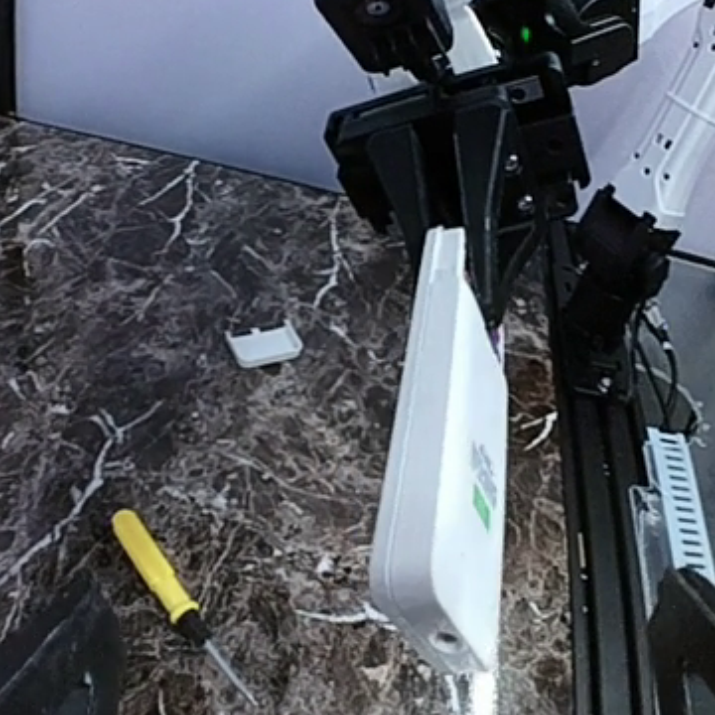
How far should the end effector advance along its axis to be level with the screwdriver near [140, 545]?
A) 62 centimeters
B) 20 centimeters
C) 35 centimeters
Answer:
B)
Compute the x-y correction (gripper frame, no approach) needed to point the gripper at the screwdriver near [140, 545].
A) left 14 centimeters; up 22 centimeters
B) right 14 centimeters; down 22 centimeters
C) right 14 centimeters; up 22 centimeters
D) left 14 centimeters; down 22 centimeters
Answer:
D)
